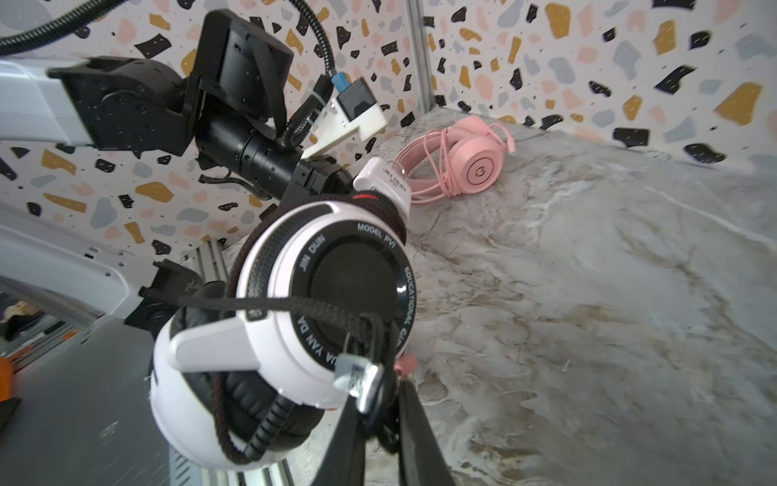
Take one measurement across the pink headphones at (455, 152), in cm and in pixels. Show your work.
Physical size ≈ 13.9 cm
Opposite edges: (446, 128), (471, 193)
Size in the image = √((471 - 446)² + (193 - 128)²) = 70 px
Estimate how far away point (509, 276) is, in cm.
39.2
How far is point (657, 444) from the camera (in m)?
0.245
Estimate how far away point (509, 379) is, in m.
0.309
